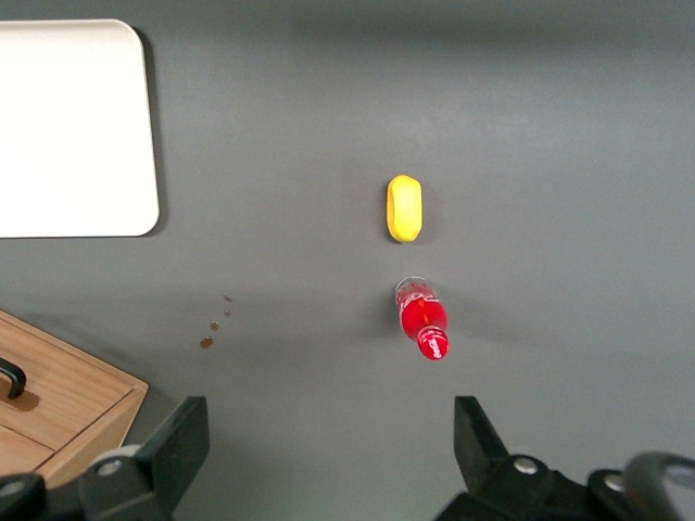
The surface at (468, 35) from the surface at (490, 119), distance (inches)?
About 4.1 inches.
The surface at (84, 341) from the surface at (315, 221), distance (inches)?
About 14.8 inches.
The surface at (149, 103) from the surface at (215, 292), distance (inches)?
About 10.2 inches.
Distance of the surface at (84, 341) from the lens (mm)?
About 593 millimeters.
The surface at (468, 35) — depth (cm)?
About 50.8 centimeters.
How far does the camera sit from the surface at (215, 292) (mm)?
About 575 millimeters.
